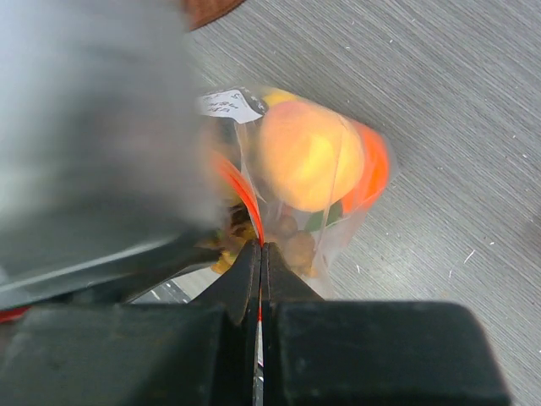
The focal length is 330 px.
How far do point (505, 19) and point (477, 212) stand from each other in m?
0.185

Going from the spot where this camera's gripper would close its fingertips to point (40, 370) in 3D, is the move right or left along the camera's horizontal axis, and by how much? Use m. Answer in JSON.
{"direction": "left", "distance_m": 0.019}

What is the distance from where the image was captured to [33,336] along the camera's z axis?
1.29 inches

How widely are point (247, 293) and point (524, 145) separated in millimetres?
359

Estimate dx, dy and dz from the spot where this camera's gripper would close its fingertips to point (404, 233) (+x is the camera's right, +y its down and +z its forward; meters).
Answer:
(0.152, 0.010, 0.208)

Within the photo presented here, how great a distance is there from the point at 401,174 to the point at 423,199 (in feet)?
0.113

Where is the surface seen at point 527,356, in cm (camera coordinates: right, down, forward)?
(27.7, 15.8, 34.8)

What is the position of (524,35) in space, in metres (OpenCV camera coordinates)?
(0.242, -0.161, 0.309)

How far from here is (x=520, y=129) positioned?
320 mm

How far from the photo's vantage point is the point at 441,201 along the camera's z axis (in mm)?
345

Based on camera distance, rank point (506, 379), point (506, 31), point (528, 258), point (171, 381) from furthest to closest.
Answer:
point (506, 379) > point (528, 258) > point (506, 31) > point (171, 381)

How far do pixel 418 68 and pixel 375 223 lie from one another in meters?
0.165

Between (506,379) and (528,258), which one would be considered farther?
(506,379)

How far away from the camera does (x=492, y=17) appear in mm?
312

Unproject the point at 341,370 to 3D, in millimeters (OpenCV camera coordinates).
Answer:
(7, 15, 31)

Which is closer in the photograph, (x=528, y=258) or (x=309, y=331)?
(x=309, y=331)

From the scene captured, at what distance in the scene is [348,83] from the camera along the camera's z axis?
0.349m

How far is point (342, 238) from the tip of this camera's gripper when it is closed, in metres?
0.235

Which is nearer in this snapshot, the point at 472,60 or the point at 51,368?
the point at 51,368

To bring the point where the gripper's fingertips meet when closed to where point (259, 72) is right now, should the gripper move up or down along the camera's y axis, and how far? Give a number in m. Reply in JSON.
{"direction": "up", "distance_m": 0.167}

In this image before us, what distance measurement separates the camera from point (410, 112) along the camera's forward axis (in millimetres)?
339

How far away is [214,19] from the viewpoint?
1.210 ft

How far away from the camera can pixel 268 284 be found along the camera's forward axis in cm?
9.3

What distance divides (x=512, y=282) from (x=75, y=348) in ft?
1.373

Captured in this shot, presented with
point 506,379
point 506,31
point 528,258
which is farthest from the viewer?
point 506,379

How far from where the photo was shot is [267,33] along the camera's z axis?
1.179ft

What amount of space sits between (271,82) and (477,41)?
8.06 inches
